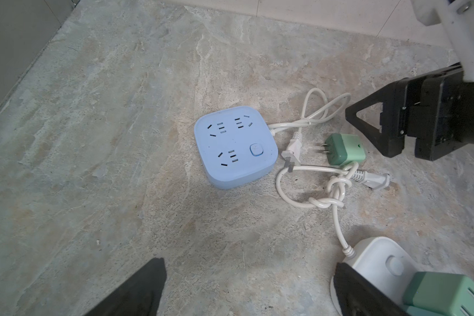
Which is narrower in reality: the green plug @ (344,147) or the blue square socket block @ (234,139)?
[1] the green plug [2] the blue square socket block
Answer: [1]
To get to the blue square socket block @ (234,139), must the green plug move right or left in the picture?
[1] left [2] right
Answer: [1]
